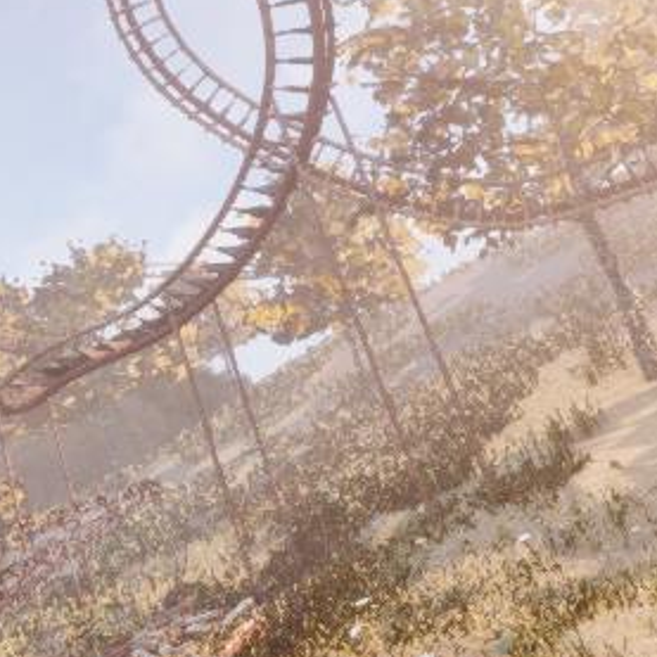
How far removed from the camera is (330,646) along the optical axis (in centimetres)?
1449

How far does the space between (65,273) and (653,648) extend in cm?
6024

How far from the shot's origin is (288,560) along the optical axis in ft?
88.9

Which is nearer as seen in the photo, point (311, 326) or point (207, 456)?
point (311, 326)

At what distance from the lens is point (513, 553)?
1523cm

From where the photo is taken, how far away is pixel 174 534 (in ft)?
133

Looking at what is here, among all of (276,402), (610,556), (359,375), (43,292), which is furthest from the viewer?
(276,402)

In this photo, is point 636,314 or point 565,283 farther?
point 565,283

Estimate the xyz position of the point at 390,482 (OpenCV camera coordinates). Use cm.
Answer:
(223, 512, 2903)

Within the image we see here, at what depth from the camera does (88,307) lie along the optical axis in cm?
6256

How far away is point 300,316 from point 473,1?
1105 inches

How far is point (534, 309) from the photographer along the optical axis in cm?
5167

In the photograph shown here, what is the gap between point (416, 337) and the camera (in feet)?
209

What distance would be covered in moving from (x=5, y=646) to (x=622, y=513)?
1121 inches

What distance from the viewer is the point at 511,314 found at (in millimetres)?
51274

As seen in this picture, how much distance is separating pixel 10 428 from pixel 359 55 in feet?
201

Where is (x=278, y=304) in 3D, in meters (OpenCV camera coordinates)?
(-2.91, -1.79, 45.56)

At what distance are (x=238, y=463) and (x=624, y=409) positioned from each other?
3429 cm

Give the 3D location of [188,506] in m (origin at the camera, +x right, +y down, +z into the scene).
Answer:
(-8.31, 9.90, 48.79)

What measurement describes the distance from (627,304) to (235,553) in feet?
64.5

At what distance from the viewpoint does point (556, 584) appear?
42.2ft

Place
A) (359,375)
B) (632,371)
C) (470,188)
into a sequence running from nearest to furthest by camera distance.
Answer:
1. (470,188)
2. (632,371)
3. (359,375)

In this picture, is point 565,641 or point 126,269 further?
point 126,269
